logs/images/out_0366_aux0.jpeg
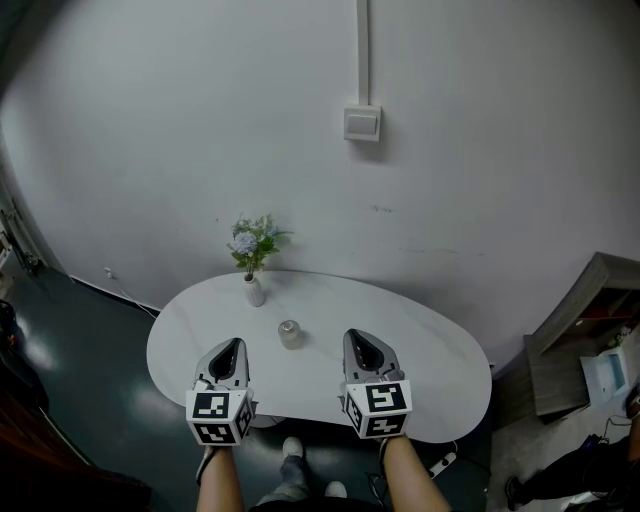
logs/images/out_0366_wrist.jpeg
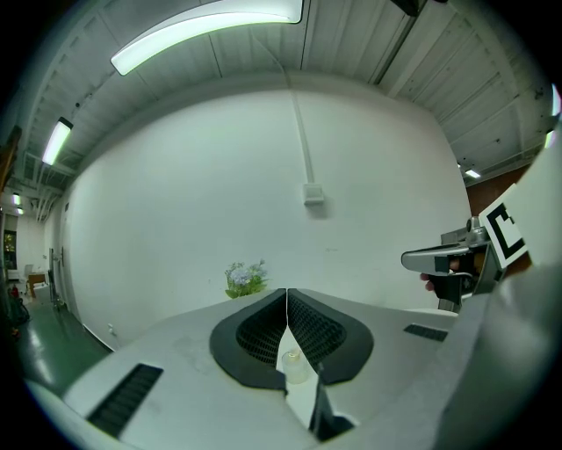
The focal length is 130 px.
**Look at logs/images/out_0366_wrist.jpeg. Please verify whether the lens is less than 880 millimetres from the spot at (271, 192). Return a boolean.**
True

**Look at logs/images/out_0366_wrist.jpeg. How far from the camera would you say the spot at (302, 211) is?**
592 millimetres

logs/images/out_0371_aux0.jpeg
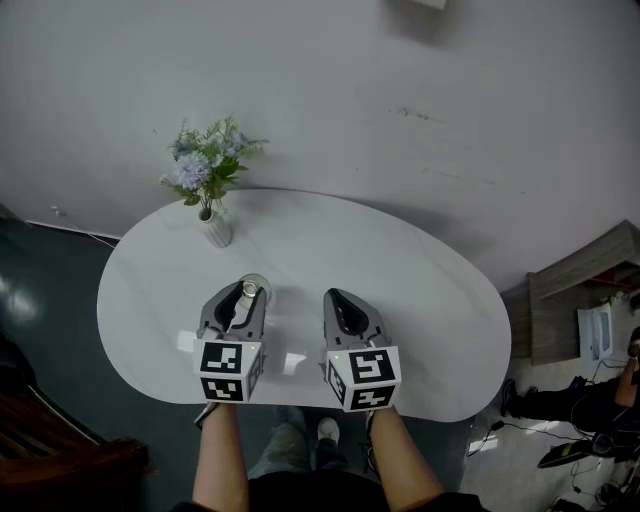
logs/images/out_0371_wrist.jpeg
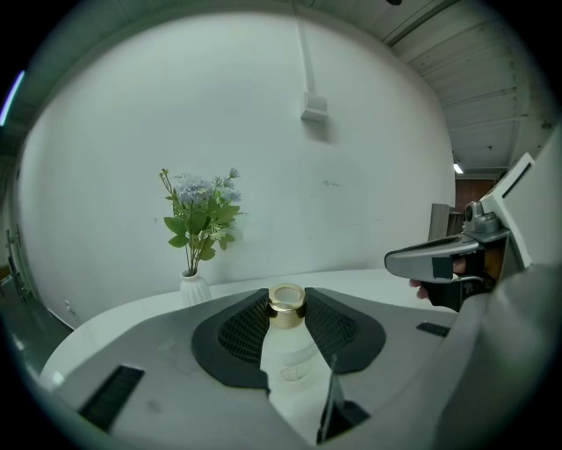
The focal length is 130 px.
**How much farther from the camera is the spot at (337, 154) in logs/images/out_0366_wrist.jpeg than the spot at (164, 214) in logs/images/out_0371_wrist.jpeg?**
321 millimetres

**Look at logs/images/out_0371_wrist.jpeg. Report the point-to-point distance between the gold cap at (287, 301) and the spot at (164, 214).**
427 millimetres

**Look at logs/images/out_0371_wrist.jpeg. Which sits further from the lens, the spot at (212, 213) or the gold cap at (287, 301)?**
The spot at (212, 213)

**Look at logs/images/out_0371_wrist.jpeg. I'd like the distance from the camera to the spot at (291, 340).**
213 millimetres

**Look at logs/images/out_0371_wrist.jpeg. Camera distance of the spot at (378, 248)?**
522 millimetres

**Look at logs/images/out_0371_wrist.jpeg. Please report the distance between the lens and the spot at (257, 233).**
389 millimetres

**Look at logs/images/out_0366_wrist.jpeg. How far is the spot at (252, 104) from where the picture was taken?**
674 millimetres

